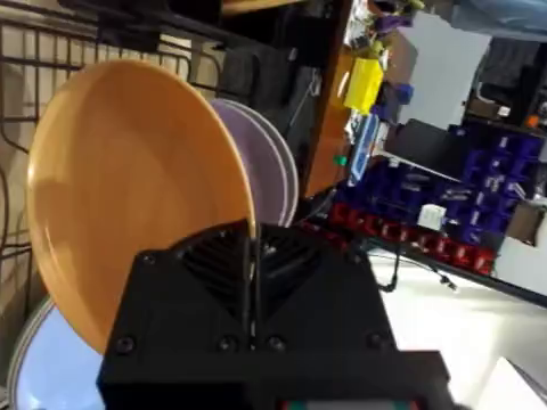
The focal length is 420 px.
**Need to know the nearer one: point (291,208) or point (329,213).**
point (291,208)

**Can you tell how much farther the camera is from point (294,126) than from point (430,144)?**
around 1.3 feet

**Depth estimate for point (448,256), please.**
around 14.0 feet

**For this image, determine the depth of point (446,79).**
around 11.9 feet

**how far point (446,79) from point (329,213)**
around 6.2 feet

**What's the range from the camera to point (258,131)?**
around 1.3 feet

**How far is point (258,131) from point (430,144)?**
around 8.4 feet

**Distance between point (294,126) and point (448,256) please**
around 7.3 feet

